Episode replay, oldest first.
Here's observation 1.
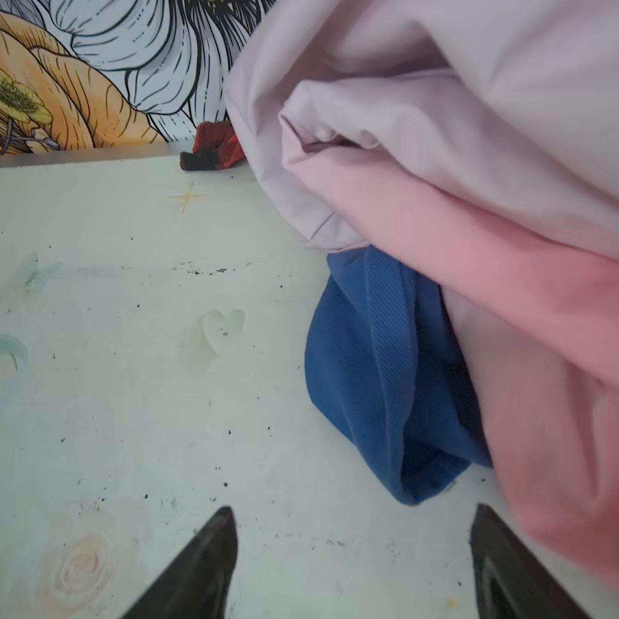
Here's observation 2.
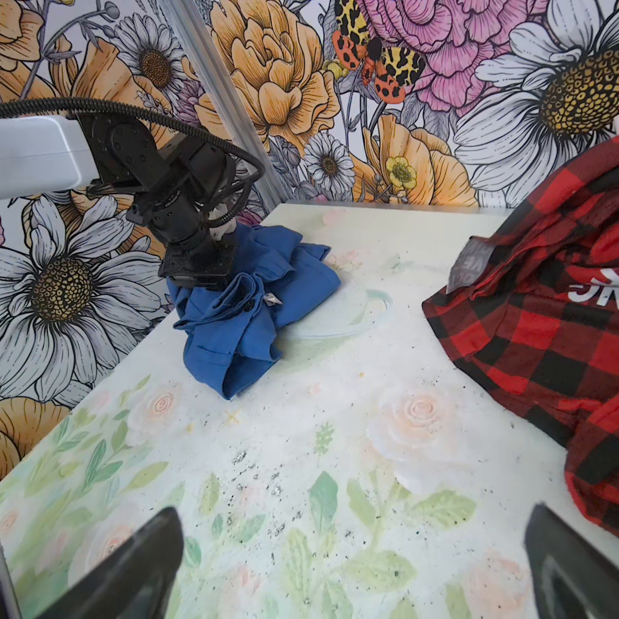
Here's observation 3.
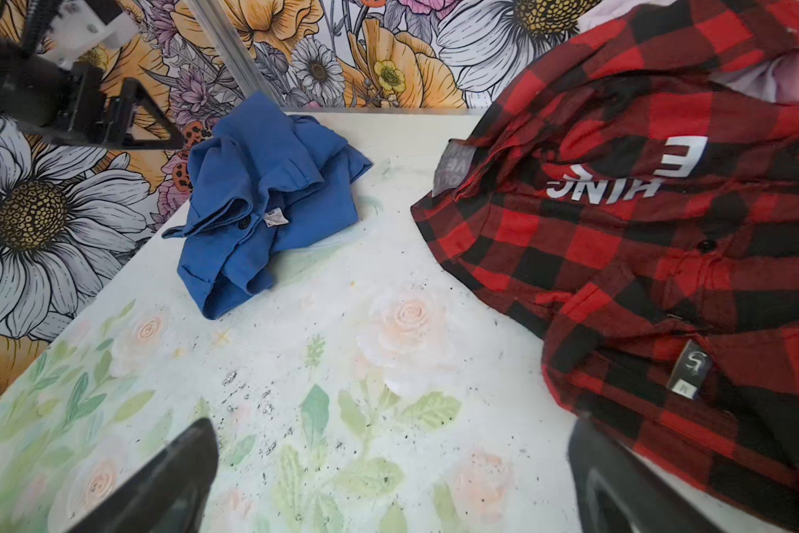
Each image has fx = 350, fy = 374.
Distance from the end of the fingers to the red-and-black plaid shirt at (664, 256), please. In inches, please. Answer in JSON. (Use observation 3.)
{"value_in": 12.4}
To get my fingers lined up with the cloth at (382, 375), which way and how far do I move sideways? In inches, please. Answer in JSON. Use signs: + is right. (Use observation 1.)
{"right_in": 0.5}
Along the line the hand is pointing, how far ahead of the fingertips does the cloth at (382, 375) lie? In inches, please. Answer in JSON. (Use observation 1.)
{"value_in": 2.1}
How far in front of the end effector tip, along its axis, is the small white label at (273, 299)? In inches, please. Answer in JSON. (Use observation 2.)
{"value_in": 16.1}
